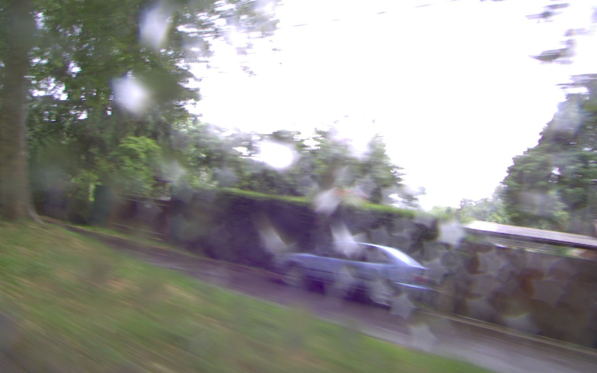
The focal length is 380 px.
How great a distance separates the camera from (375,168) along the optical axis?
15.7 metres

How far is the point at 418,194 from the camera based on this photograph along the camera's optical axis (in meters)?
15.0

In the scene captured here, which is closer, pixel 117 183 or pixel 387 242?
pixel 387 242

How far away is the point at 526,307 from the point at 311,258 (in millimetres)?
5185

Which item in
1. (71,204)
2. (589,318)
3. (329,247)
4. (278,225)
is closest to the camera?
(589,318)

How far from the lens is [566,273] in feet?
27.0

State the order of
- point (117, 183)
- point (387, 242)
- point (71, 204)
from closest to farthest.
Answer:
point (387, 242) < point (117, 183) < point (71, 204)

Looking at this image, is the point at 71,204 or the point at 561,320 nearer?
the point at 561,320

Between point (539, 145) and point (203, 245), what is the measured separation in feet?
85.2

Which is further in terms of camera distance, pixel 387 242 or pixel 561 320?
pixel 387 242

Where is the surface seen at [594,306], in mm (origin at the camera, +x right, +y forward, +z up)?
(6352, 7752, -2479)

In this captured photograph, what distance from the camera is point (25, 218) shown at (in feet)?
28.2

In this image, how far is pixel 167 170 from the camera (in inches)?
990

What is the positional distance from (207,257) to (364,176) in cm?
680

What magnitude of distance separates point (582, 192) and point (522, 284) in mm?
19053

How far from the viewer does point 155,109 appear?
966 inches

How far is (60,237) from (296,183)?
7.45m

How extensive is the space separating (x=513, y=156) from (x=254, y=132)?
71.2 feet

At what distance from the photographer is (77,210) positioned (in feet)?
62.0

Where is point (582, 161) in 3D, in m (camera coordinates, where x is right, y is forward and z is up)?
(18.31, 23.70, 1.53)

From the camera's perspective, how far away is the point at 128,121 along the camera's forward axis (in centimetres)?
2204

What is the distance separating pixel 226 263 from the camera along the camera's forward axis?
1316 cm

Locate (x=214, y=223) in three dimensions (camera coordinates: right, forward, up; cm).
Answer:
(-309, 1394, -133)
